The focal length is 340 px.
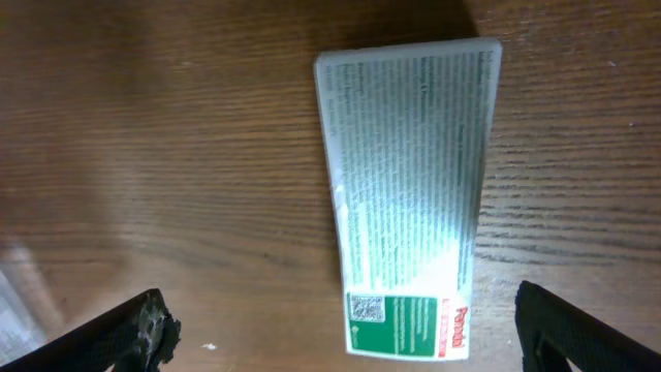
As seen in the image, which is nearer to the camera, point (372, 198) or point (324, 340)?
point (372, 198)

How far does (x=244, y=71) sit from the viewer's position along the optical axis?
12.9 centimetres

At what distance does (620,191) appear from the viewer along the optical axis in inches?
5.06

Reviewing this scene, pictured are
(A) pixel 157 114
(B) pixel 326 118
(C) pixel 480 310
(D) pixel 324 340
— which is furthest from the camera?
(D) pixel 324 340

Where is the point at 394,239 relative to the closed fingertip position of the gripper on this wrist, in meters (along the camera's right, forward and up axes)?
(0.023, 0.020, 0.016)

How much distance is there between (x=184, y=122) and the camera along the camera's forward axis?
14.1 cm

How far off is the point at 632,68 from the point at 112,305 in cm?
26.8

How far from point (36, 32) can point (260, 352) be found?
0.188m

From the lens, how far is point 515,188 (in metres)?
0.134

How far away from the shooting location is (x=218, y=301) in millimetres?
182

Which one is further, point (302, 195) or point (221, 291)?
point (221, 291)

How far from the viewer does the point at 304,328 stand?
0.182 metres

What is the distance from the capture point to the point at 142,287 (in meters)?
0.186

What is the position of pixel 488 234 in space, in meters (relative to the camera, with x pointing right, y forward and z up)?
(0.069, 0.144, -0.021)

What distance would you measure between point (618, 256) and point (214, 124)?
17.9 centimetres

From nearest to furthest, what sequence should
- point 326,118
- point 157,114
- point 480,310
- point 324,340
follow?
point 326,118 → point 157,114 → point 480,310 → point 324,340

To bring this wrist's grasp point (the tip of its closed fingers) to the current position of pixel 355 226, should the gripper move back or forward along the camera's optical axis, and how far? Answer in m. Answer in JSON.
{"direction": "forward", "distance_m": 0.021}

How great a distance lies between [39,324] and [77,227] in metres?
0.093

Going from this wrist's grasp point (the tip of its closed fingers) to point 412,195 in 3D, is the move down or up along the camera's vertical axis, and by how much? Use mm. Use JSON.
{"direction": "up", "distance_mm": 31}

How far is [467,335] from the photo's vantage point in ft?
0.430

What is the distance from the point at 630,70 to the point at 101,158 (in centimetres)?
21.2

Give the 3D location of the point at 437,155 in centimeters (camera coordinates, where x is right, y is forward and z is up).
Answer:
(3.3, 10.2, 0.9)

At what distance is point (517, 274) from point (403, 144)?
0.095 m

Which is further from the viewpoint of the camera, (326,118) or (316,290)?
(316,290)

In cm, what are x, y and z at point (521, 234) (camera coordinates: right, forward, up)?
(8.2, 14.2, -2.1)

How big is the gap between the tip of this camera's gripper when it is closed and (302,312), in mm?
90

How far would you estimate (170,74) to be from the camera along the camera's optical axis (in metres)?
0.133
